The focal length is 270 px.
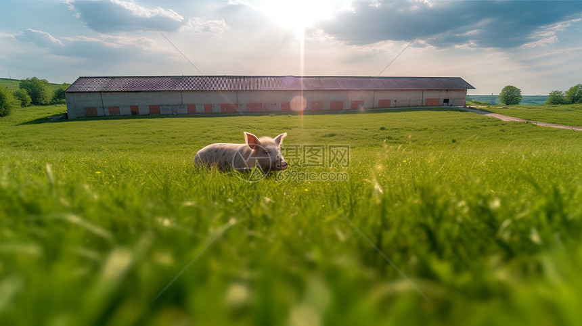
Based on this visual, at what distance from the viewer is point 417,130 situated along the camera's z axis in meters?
27.2

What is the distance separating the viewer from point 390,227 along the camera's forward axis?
1654 mm

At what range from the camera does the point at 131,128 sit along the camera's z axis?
3123 cm

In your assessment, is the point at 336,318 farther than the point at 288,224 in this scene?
No

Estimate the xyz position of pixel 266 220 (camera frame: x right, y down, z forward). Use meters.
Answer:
(-0.18, 0.43, 2.02)

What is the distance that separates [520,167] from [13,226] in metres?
6.77

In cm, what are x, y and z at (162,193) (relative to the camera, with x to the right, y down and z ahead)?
(-122, 29, 259)

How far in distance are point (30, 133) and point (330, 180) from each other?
126ft

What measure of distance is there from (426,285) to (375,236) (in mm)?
540

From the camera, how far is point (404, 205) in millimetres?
1988

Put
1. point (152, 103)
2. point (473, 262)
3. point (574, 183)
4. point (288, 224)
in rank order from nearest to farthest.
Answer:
1. point (473, 262)
2. point (288, 224)
3. point (574, 183)
4. point (152, 103)

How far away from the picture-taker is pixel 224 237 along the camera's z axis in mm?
1452

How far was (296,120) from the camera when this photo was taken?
35.9m

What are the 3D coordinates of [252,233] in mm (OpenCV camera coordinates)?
(-210, 388, 1493)

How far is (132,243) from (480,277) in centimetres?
141

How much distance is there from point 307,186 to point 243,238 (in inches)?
131

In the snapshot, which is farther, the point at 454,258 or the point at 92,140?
the point at 92,140

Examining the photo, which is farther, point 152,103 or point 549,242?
point 152,103

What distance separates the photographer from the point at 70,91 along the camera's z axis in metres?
50.3

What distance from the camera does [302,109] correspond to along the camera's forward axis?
5859cm

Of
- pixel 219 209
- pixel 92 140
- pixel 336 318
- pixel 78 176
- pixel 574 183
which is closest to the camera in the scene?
pixel 336 318

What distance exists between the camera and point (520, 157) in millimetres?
6914

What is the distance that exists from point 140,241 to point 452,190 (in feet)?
9.10
